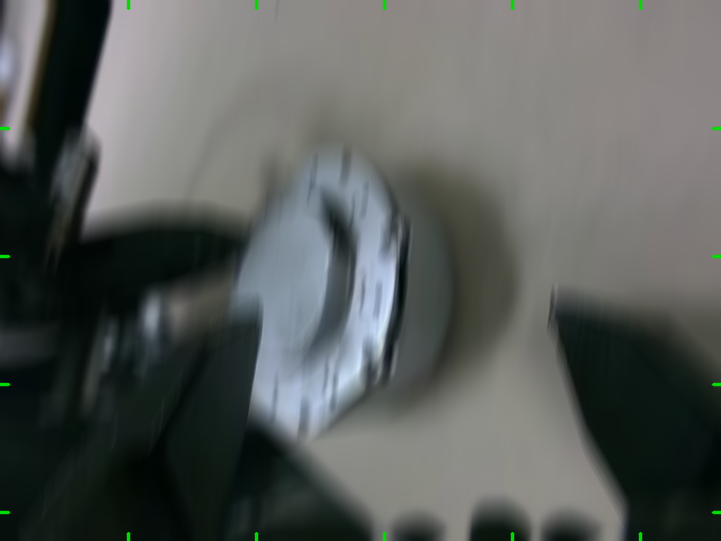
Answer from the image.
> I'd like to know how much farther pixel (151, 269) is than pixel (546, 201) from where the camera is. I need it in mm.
42 millimeters
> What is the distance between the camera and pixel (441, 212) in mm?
157 millimeters
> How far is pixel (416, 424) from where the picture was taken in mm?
155 millimeters
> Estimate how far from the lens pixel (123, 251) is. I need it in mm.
173 millimeters
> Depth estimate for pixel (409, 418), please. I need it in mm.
157 millimeters
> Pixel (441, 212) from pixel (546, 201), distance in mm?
37 millimeters
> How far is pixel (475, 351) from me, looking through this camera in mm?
141 millimeters
